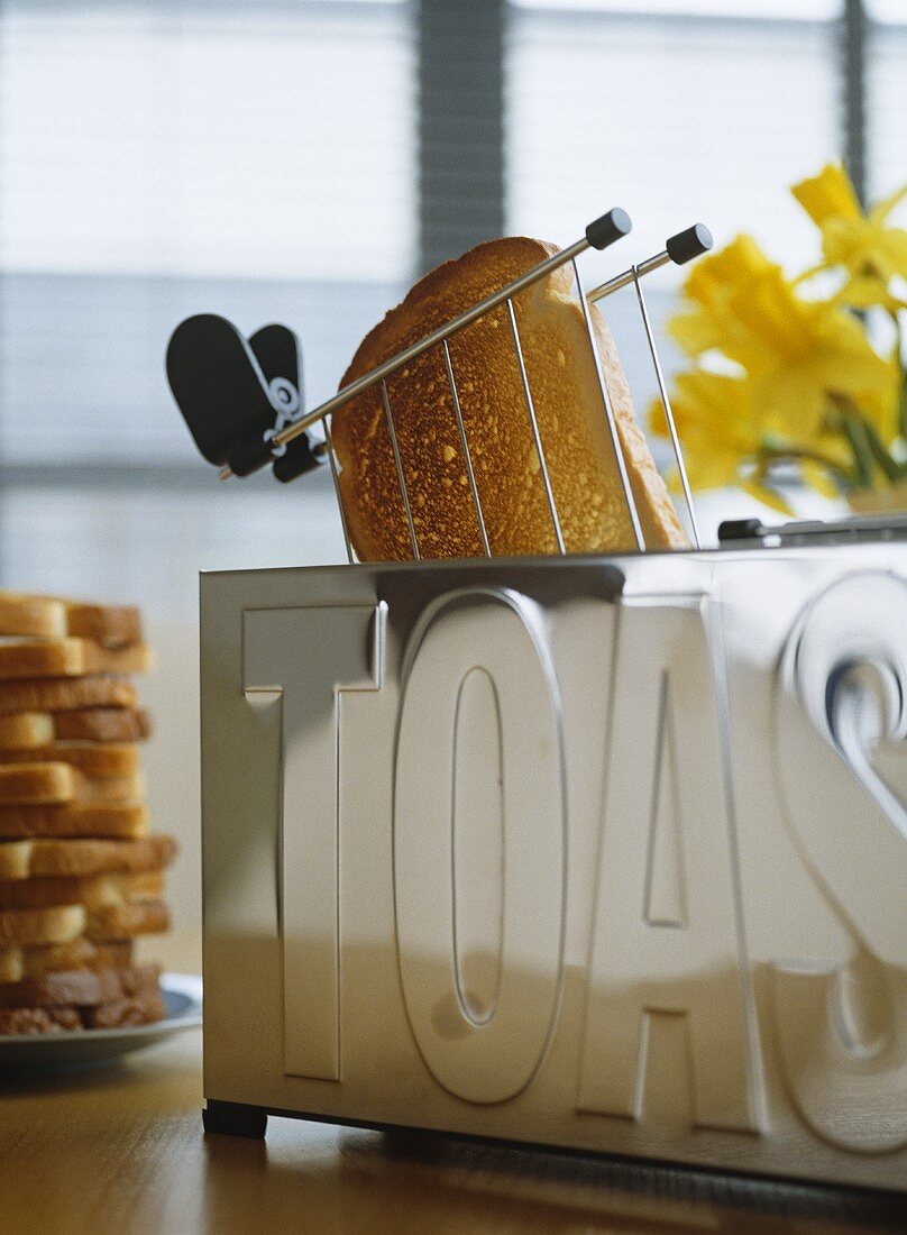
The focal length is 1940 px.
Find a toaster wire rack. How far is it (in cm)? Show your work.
Position in the image: (475, 311)
Edge pixels: (223, 478), (708, 248)
Apparent span = sqrt((708 - 223)^2 + (478 - 248)^2) = 537 px
Real span: about 15.4 cm
Depth = focal length * real span / apparent span = 1940 * 15.4 / 537 = 55.6 cm
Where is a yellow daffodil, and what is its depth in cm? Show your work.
Position in the image: (778, 340)
Edge pixels: (692, 271), (859, 402)
Apparent span = sqrt((859 - 692)^2 + (402 - 271)^2) = 212 px
Real span: about 9.3 cm
Depth = focal length * real span / apparent span = 1940 * 9.3 / 212 = 85.1 cm
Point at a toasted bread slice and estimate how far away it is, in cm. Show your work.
Position in the image: (496, 424)
Edge pixels: (365, 338), (686, 546)
Apparent span = sqrt((686 - 365)^2 + (546 - 338)^2) = 382 px
Real span: about 12.2 cm
Depth = focal length * real span / apparent span = 1940 * 12.2 / 382 = 62.0 cm
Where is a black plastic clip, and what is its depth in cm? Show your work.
Position in the image: (240, 394)
Edge pixels: (189, 318), (295, 477)
Apparent span = sqrt((295 - 189)^2 + (477 - 318)^2) = 191 px
Real span: about 6.0 cm
Depth = focal length * real span / apparent span = 1940 * 6.0 / 191 = 60.9 cm
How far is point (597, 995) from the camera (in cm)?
50.2
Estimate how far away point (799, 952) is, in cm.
48.2
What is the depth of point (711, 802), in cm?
49.4
